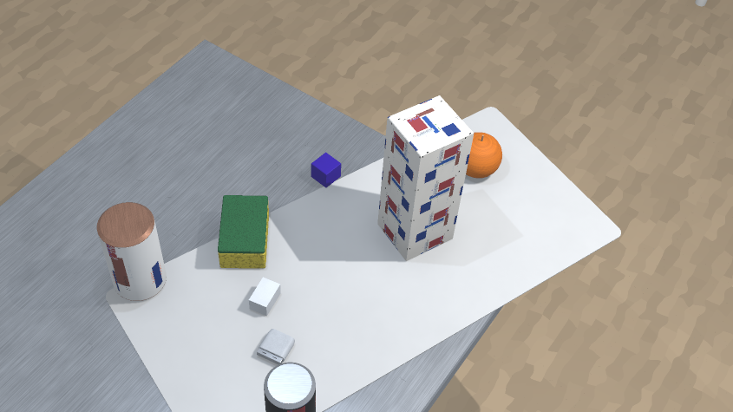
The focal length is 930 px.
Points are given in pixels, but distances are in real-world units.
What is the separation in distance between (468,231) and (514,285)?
10.1cm

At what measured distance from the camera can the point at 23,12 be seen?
7.846 ft

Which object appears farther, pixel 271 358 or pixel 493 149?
pixel 493 149

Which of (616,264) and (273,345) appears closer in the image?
(273,345)

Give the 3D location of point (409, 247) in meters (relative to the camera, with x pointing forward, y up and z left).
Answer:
(1.190, -0.053, -0.054)

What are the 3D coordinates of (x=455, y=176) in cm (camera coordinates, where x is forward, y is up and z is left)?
(112.6, 3.6, -10.8)

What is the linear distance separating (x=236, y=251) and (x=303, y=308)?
110mm

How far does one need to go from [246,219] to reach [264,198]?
0.132ft

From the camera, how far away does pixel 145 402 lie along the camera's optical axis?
1.07m

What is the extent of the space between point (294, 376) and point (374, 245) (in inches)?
12.20

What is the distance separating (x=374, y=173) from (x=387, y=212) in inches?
4.60

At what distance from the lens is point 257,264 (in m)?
1.19

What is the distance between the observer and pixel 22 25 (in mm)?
2361

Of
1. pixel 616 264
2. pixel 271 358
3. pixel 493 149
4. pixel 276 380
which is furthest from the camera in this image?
pixel 616 264

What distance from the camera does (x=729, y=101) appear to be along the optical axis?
2.31m

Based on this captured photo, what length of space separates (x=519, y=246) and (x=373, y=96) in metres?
1.09

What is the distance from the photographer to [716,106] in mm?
2294

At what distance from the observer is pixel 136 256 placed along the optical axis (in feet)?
3.55

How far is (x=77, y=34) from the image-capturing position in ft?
7.71

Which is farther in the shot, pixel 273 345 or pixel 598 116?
pixel 598 116

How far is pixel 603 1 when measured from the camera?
2.52 m

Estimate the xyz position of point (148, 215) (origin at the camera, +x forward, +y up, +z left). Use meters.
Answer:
(1.088, -0.011, 0.255)

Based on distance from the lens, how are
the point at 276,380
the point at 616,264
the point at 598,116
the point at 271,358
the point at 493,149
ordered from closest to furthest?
1. the point at 276,380
2. the point at 271,358
3. the point at 493,149
4. the point at 616,264
5. the point at 598,116
